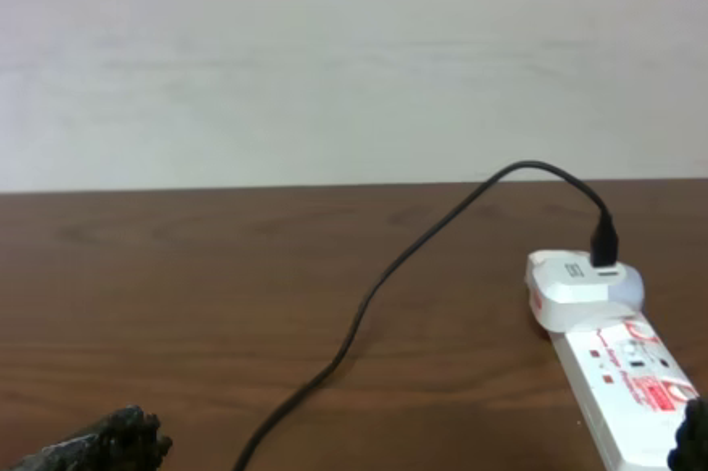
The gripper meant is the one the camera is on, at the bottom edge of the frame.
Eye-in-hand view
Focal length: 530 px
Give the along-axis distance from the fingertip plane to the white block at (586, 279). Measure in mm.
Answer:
233 mm.
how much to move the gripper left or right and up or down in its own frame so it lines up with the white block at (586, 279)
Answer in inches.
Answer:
Right by 4.6 in, down by 3.1 in.
